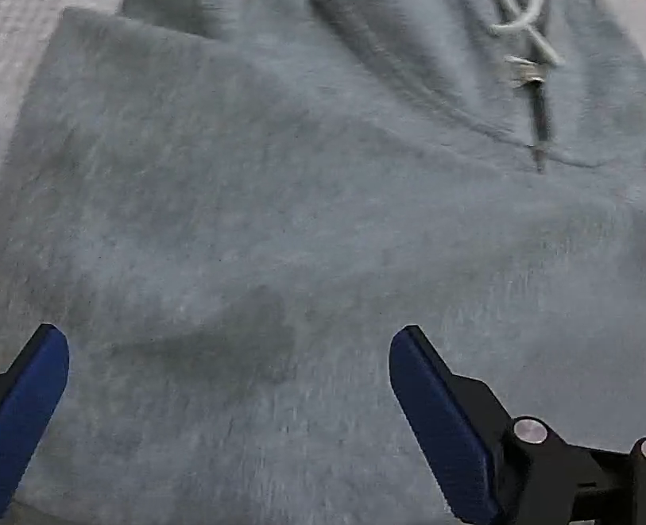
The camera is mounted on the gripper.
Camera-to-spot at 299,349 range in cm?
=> Approximately 19.8cm.
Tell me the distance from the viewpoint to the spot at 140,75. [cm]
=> Approximately 20.2cm.
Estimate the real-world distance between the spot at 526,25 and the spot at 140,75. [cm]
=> Approximately 23.0cm.
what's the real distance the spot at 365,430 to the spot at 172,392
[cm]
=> Approximately 8.1cm.
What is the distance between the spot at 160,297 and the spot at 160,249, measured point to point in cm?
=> Approximately 2.0cm.
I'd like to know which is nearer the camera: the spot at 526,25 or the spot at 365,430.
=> The spot at 365,430.
